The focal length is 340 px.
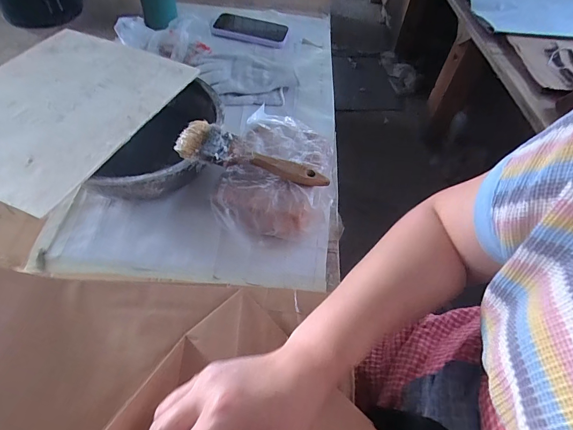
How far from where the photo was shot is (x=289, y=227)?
1.284 ft

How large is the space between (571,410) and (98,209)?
478 mm

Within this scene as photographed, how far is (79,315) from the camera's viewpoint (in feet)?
1.119

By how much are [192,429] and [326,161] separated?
317 mm

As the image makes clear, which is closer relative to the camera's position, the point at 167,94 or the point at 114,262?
the point at 114,262

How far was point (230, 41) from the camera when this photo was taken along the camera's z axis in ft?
2.290

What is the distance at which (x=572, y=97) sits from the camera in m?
0.819

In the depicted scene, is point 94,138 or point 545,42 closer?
point 94,138

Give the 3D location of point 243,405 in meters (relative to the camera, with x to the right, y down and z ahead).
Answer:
(-0.027, 0.120, 0.215)

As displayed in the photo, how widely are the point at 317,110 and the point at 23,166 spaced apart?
0.428 meters

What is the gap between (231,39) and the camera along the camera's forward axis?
70.2cm

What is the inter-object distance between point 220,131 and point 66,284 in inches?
9.18

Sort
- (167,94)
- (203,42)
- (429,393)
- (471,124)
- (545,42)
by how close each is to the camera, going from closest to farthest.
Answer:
(429,393) < (167,94) < (203,42) < (545,42) < (471,124)

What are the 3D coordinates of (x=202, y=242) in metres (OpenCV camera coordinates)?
(-0.103, 0.034, 0.419)

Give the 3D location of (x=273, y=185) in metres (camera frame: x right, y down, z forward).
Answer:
(-0.016, -0.035, 0.399)

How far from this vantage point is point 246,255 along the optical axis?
409 millimetres

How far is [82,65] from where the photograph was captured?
1.559ft

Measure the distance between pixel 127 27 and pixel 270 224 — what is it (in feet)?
1.566

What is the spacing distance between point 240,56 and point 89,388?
0.550 metres

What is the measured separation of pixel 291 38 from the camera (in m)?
0.736

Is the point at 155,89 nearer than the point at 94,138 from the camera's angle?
No

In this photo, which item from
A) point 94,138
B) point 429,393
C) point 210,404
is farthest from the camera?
point 94,138

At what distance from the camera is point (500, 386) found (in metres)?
0.226
